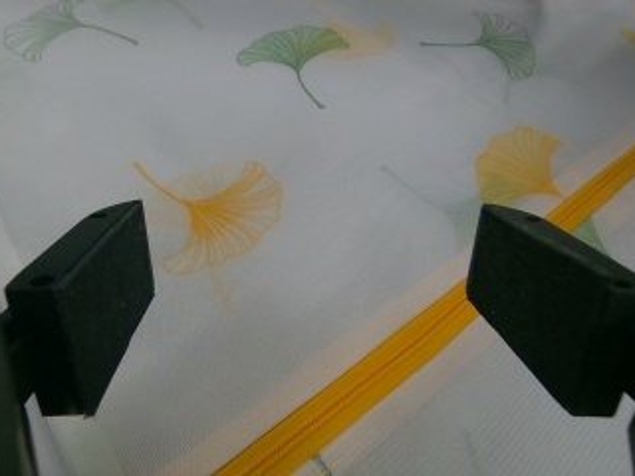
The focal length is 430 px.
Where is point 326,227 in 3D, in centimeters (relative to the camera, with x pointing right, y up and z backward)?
(0.3, 0.4, -16.0)

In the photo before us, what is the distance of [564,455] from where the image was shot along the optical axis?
0.419ft

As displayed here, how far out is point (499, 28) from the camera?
0.241 metres

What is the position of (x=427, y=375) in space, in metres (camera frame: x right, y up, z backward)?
(0.033, -0.042, -0.135)

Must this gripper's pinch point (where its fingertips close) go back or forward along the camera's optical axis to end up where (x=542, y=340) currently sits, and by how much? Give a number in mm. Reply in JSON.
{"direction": "back", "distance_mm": 22}

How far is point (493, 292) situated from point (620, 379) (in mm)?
28

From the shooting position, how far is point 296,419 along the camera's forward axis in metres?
0.122

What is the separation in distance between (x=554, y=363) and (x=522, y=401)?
0.198ft

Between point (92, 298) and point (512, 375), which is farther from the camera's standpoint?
point (512, 375)

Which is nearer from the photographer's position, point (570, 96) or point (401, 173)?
point (401, 173)

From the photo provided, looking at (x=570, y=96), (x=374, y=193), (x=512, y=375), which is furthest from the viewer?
(x=570, y=96)

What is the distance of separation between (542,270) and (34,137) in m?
0.183

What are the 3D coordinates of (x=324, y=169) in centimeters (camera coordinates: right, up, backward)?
(0.2, 2.8, -17.4)

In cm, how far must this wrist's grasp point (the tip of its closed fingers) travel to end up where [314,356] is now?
4.8

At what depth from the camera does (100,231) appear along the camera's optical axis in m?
0.081

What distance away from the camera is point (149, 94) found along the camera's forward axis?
7.32 inches

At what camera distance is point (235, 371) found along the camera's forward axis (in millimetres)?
127

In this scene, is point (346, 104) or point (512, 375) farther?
point (346, 104)

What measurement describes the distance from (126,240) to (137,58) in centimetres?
14.7

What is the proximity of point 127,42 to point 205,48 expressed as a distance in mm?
38

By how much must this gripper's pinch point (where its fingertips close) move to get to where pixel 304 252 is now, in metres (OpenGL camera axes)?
(-0.001, -0.010, -0.045)

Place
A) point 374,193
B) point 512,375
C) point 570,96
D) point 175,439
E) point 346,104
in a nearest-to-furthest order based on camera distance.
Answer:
point 175,439
point 512,375
point 374,193
point 346,104
point 570,96

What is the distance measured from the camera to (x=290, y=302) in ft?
0.465

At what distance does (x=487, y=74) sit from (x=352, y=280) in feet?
0.451

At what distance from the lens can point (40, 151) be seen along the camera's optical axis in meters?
0.161

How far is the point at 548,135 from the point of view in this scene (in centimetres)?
19.9

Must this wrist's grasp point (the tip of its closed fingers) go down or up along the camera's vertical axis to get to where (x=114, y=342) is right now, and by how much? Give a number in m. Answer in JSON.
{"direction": "down", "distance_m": 0.025}
